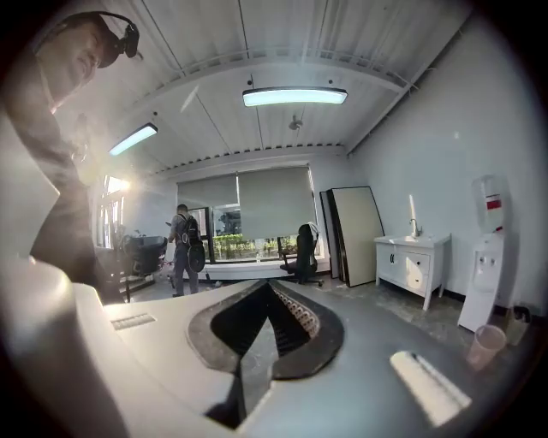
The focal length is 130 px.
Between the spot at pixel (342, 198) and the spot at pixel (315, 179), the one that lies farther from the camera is the spot at pixel (315, 179).
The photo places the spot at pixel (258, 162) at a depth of 3.00 m.
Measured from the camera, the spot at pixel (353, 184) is 2.80 m away.
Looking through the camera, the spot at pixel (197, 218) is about 3.22 m away.
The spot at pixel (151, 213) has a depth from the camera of 3.04 m.
